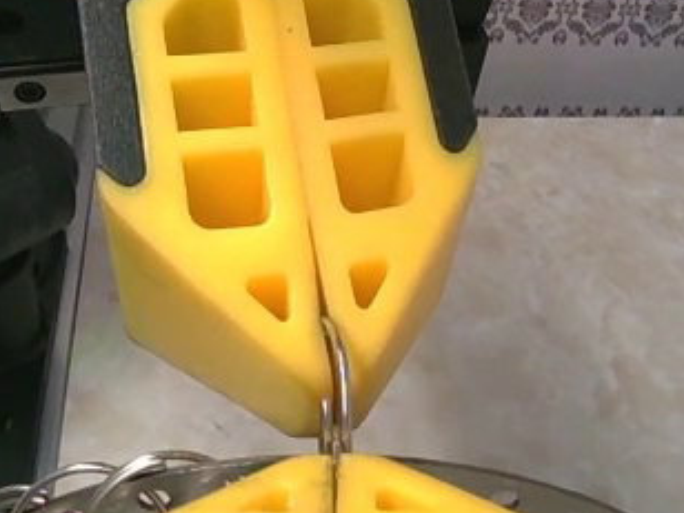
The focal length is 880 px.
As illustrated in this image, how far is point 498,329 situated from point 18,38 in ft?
1.357

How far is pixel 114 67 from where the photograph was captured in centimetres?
11.1

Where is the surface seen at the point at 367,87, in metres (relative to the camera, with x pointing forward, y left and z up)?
(0.119, -0.003, 0.023)

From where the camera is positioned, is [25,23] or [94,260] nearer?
[25,23]

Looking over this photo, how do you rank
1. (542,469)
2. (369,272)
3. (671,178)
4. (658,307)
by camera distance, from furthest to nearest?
(671,178)
(658,307)
(542,469)
(369,272)

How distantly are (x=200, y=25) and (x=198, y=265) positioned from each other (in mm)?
36

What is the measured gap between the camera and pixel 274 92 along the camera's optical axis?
0.112 meters

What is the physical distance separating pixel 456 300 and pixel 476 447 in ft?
0.362

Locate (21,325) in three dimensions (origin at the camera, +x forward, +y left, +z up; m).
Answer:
(0.435, 0.159, -0.034)

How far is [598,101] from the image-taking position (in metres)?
0.816

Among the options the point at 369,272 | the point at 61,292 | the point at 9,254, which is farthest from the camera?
the point at 61,292

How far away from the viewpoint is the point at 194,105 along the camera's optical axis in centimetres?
11.3

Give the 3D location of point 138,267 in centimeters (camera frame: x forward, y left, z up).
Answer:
(10.9, 2.5, -0.1)

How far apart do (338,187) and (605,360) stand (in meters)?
0.435

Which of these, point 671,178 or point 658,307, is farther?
point 671,178

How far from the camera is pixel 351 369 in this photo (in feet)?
0.341

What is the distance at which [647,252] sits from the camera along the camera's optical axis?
0.597 meters

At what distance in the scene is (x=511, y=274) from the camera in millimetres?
564

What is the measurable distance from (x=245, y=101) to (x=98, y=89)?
0.74 inches

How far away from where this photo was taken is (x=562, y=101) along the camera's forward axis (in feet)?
2.654

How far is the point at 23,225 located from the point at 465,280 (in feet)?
0.915

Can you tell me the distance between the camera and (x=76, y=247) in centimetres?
54.4

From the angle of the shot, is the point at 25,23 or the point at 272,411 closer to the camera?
the point at 272,411
